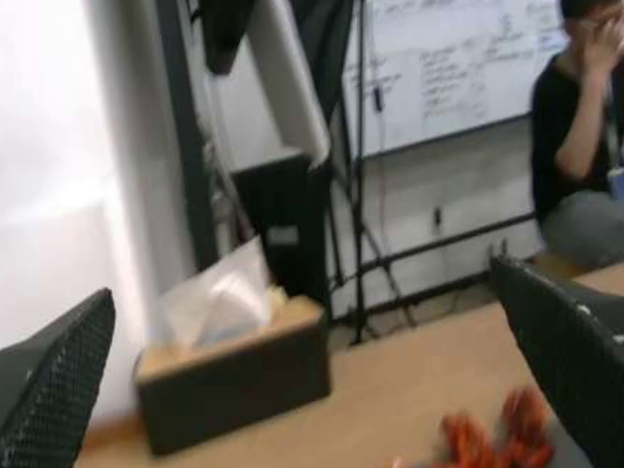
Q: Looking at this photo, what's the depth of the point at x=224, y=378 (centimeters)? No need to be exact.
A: About 51 cm from the camera.
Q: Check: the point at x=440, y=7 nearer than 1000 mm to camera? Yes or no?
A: No
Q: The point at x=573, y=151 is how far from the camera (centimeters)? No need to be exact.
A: Depth: 171 cm.
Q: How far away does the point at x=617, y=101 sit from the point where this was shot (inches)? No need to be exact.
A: Somewhere near 71 in.
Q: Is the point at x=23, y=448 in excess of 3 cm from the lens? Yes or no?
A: Yes
